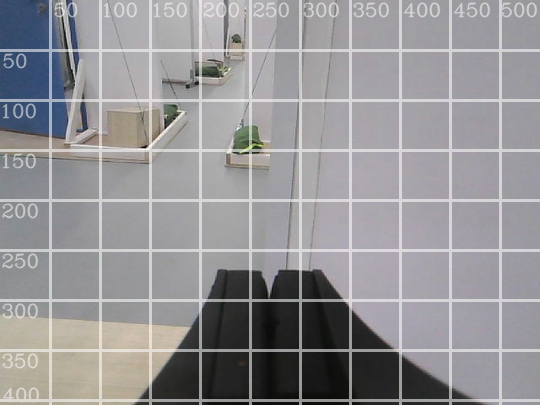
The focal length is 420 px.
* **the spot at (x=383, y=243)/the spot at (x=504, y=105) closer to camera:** The spot at (x=504, y=105)
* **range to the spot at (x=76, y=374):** 119.7 centimeters
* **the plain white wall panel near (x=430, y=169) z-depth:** 50.8 centimeters
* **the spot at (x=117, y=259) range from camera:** 177.4 centimeters
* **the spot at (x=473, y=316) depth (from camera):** 58.6 centimeters
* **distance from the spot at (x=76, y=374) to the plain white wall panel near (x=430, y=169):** 115.9 centimeters
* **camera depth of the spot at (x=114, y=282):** 162.8 centimeters
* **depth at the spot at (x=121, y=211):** 218.0 centimeters
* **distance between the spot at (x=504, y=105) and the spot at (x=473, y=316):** 29.7 centimeters
